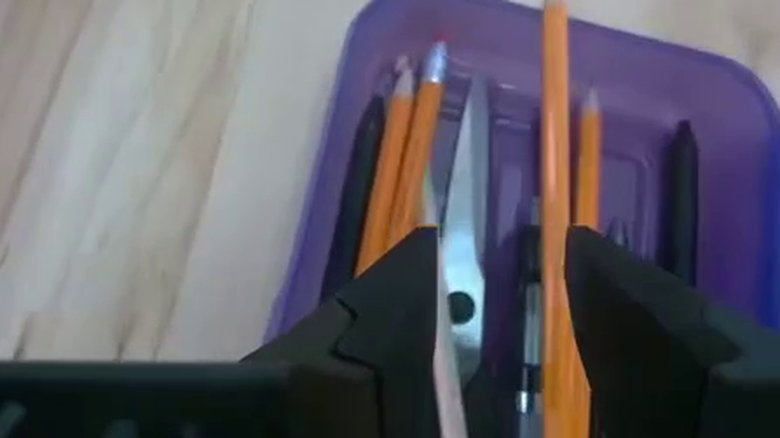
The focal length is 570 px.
If the dark pen at (683, 198) swapped spots with whatever lies at the centre of the frame, would the centre item head left or right?
(a) left (b) right
b
If something is placed just right of the long pencil at (554, 147) in the picture, is it on the side of the long pencil at (554, 147) that faces the dark pen at (683, 198)?
(a) yes (b) no
a
